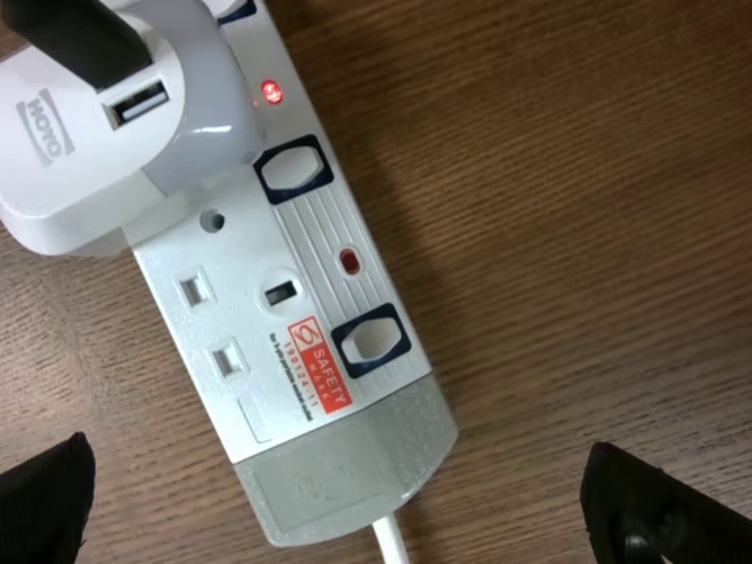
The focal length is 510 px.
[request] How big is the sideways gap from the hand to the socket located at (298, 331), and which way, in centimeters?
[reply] Roughly 1.2cm to the left.
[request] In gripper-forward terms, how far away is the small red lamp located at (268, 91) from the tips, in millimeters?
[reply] Something like 85mm.
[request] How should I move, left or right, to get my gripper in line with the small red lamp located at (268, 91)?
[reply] I'd say left.
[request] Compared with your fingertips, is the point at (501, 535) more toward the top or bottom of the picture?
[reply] The point at (501, 535) is closer to the bottom edge than the fingertips.
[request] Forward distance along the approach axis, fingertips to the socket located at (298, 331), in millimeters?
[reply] Looks like 56mm.
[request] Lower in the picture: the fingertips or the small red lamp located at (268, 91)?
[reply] The fingertips are lower in the picture.
